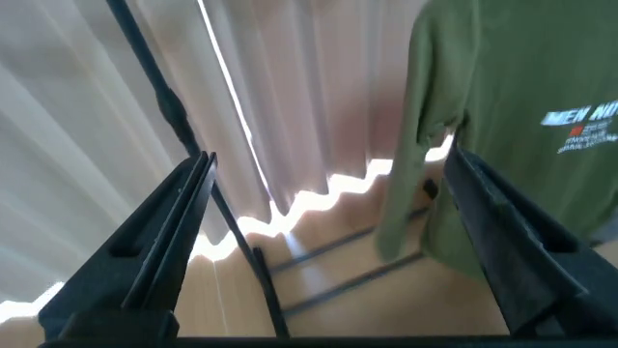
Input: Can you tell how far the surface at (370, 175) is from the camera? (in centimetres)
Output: 126.7
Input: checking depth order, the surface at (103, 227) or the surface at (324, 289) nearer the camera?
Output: surface at (103, 227)
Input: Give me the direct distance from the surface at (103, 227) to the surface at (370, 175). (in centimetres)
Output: 93.7
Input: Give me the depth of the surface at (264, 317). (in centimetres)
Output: 102.5
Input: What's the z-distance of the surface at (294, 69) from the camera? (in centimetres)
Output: 78.8
